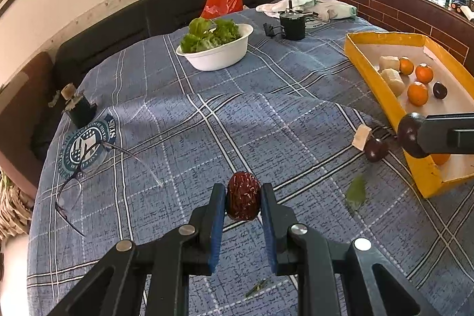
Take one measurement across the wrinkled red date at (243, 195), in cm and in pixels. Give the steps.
Real size ≈ 2.9 cm
Opposite edges: (243, 171), (243, 220)
Size in pixels = 220 - 171 = 49 px
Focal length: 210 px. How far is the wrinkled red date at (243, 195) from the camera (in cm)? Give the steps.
Distance = focal length * real size / size in pixels = 210 * 2.9 / 49 = 12.4 cm
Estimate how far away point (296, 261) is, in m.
0.066
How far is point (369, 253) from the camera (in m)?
0.058
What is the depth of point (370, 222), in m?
0.162
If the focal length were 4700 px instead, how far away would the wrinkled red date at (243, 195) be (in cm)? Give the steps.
Distance = focal length * real size / size in pixels = 4700 * 2.9 / 49 = 278.2 cm
